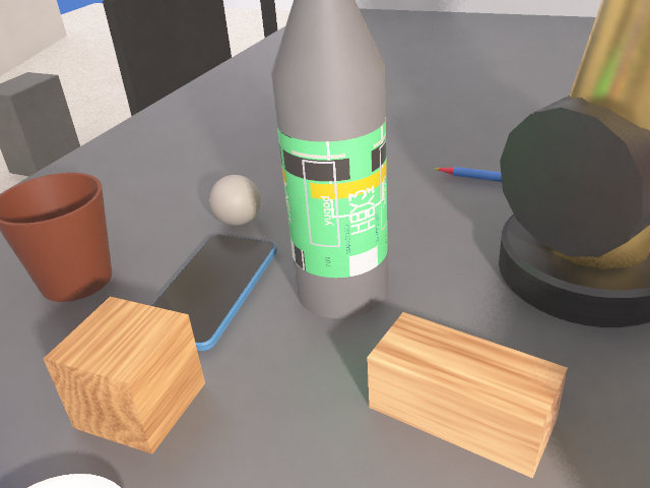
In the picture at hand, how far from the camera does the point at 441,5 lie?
1.258 m

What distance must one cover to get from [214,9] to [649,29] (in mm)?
2481

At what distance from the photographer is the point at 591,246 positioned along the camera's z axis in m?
0.424

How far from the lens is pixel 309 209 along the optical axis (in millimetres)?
434

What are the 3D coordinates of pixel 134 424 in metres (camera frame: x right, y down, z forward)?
(-0.116, 0.109, 0.376)

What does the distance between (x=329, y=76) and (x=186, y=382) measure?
0.720ft

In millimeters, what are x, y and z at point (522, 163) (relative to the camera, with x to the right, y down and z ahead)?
(143, -58, 442)

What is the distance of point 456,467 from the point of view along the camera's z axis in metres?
0.364

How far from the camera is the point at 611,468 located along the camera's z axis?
356mm

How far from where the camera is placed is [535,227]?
456mm

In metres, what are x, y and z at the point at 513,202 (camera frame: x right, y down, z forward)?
(0.142, -0.031, 0.464)

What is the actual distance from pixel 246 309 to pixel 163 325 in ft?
0.376

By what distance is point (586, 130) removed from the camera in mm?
392

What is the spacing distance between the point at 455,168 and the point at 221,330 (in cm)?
32.4

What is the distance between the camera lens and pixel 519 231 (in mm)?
505

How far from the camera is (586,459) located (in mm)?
362
